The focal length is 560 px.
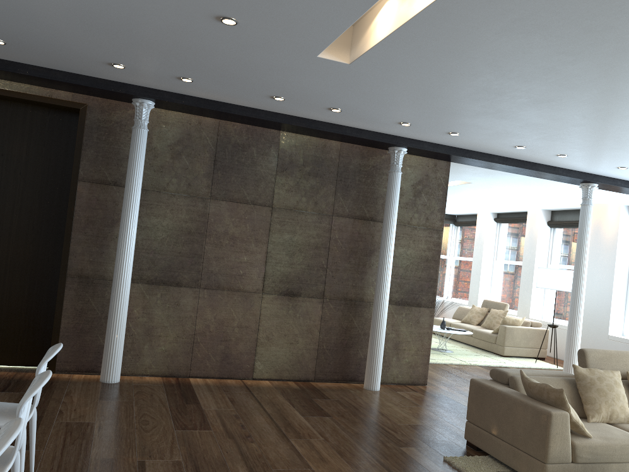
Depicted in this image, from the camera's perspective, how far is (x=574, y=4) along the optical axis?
296cm

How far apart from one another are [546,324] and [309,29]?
950 cm

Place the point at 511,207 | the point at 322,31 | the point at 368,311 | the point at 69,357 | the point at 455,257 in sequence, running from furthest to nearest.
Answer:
the point at 455,257, the point at 511,207, the point at 368,311, the point at 69,357, the point at 322,31

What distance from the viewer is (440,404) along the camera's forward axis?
626 centimetres

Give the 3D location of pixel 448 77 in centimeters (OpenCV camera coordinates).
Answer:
(104, -122, 434)

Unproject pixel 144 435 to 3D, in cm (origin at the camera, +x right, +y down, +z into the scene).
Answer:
(-131, 153, 429)

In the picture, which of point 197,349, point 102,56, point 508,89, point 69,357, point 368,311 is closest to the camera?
point 508,89

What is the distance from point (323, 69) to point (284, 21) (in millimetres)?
907

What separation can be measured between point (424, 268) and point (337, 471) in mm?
3614

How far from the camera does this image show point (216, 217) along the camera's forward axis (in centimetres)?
628

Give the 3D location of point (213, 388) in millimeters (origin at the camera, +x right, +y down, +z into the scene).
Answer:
(-1062, 1604, 5885)

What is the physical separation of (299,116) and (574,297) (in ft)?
14.9

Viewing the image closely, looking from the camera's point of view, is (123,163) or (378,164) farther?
(378,164)

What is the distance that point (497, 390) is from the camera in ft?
15.0

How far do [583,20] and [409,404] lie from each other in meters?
4.28

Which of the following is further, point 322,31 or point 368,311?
point 368,311

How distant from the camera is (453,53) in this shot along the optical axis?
3.84 metres

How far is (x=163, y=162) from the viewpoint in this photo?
6096 mm

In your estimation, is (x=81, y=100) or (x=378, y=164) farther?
(x=378, y=164)

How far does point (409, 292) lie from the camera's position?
7.07 m

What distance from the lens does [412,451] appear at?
4599mm

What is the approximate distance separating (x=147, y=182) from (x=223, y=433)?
2.86m

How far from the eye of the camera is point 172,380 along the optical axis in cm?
604
